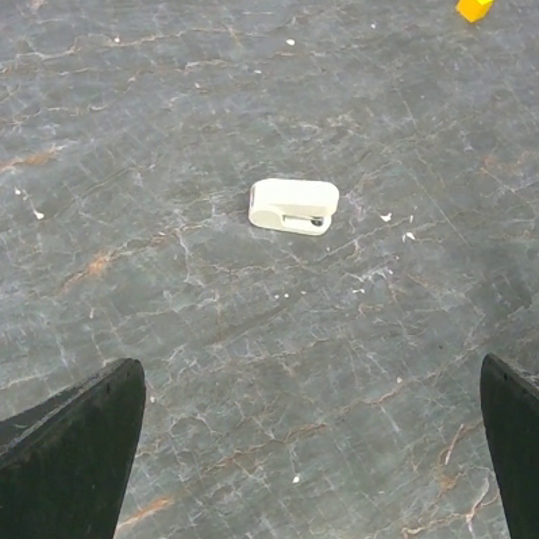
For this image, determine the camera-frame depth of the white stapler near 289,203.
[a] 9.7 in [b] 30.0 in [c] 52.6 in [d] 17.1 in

d

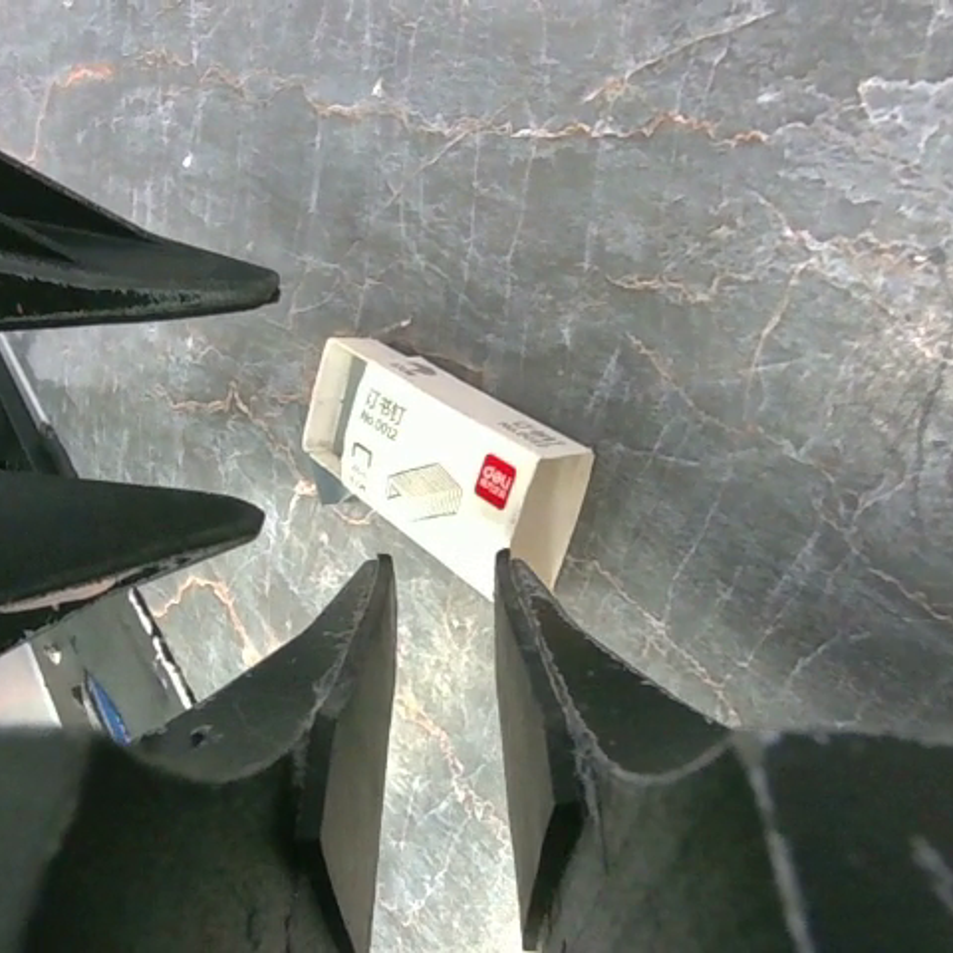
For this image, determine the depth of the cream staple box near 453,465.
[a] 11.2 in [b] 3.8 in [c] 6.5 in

c

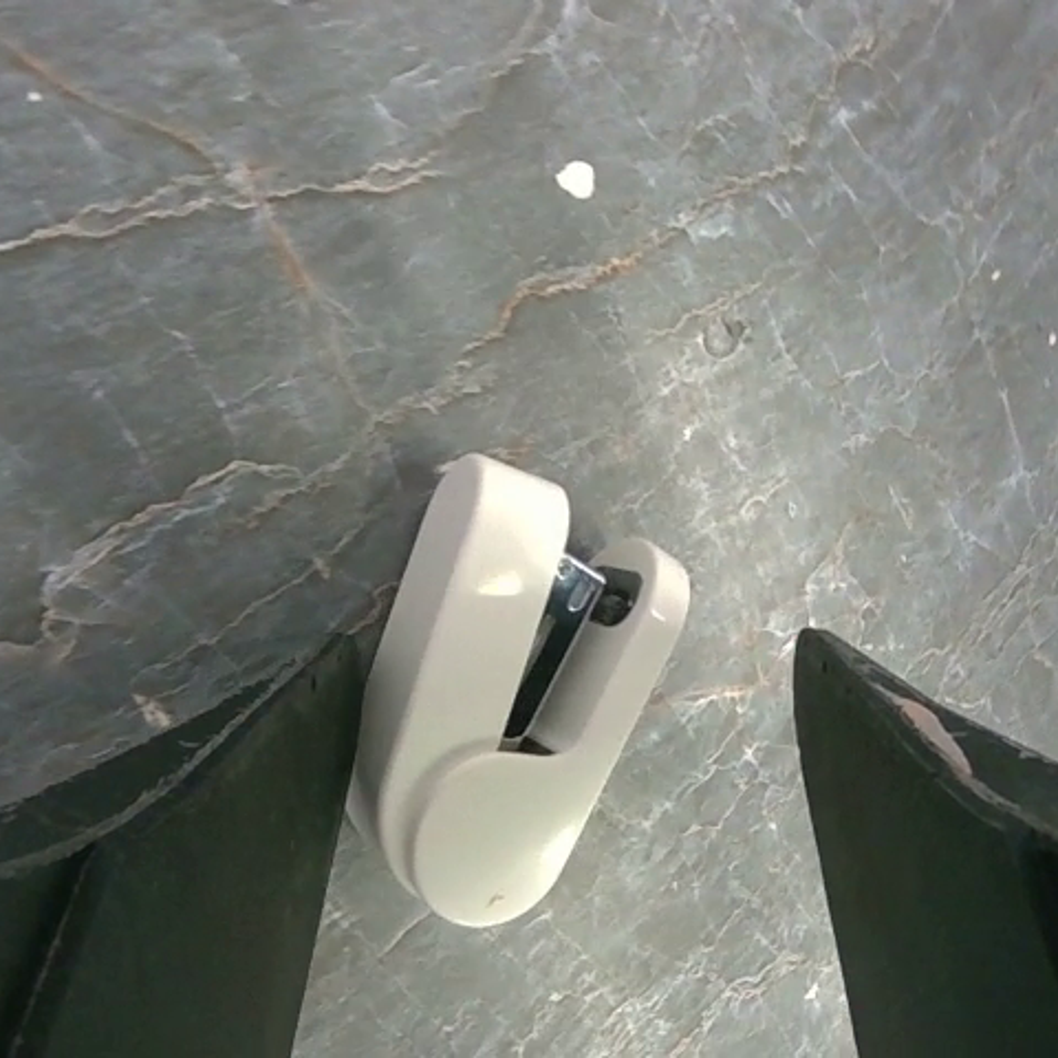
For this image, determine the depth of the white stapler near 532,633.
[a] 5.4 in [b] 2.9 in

a

